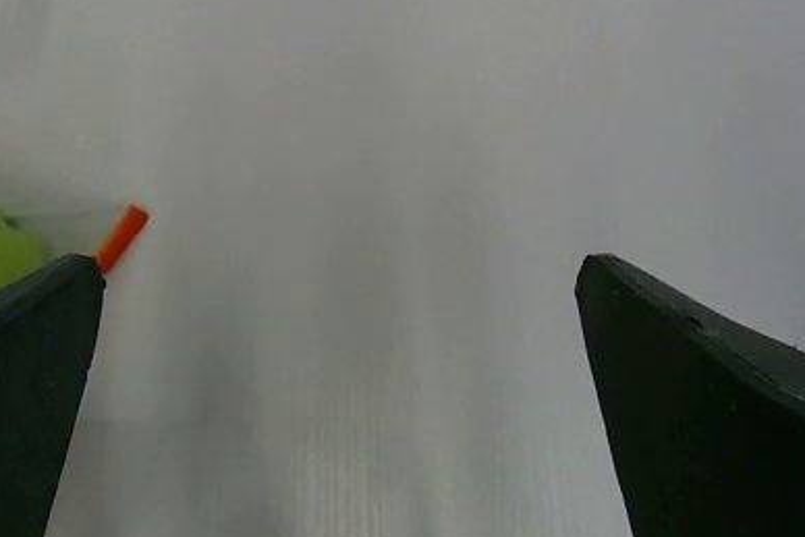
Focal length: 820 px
Moving straight along its axis, the tool tip reaches the level of the orange strip after 0.18 m.
The lateral move that lines the hand up with the orange strip is 0.12 m left.
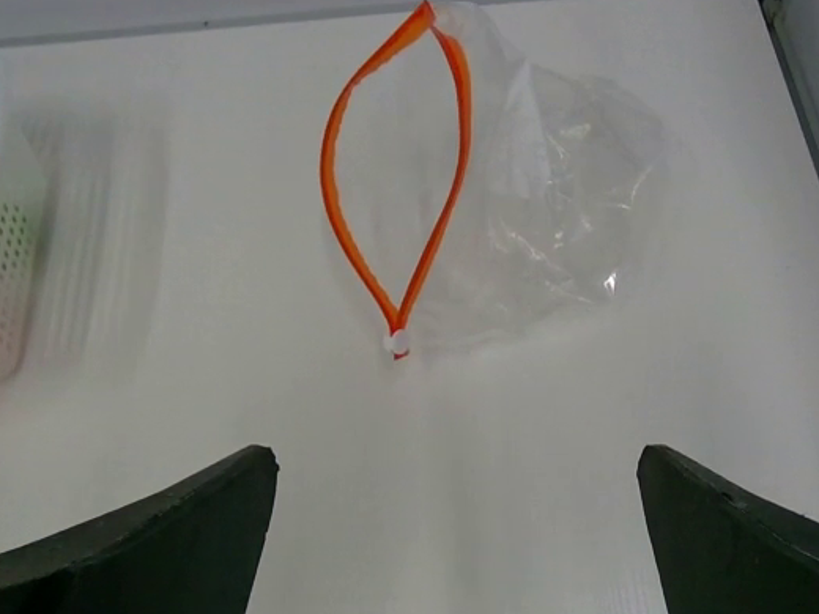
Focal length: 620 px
Moving straight along its axis, the tool tip reaches the level of the orange zipper strip after 0.31 m.
The lateral move that lines the hand up with the orange zipper strip is 0.09 m left.
